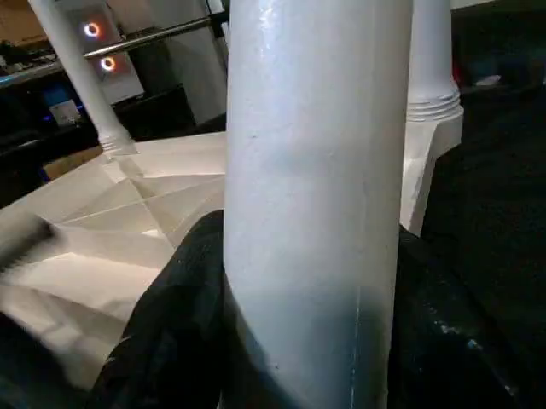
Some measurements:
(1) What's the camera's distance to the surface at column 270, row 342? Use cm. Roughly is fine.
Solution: I'd say 7 cm.
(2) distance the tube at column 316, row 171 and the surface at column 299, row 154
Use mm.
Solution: Roughly 4 mm.
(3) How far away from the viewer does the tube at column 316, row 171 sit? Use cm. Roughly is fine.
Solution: About 6 cm from the camera.
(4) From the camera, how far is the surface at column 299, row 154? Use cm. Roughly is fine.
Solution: Its depth is about 6 cm.
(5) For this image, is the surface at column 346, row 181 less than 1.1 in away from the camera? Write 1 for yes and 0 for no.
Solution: 0
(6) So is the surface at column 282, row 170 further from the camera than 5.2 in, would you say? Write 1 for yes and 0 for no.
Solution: 0
